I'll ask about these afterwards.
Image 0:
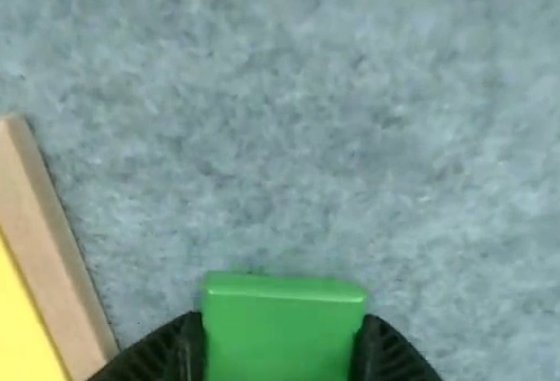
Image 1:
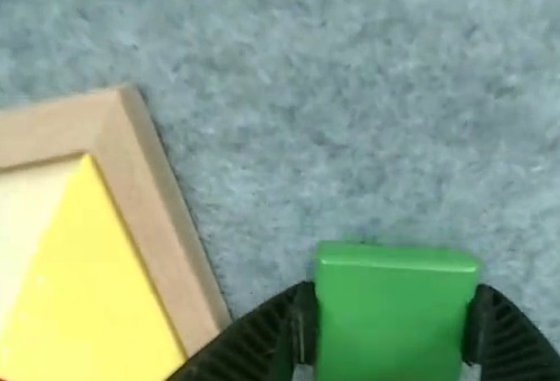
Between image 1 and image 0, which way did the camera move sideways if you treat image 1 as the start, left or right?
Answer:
Right
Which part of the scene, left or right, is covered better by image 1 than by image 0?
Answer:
Left
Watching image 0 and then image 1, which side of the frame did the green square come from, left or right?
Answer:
Left
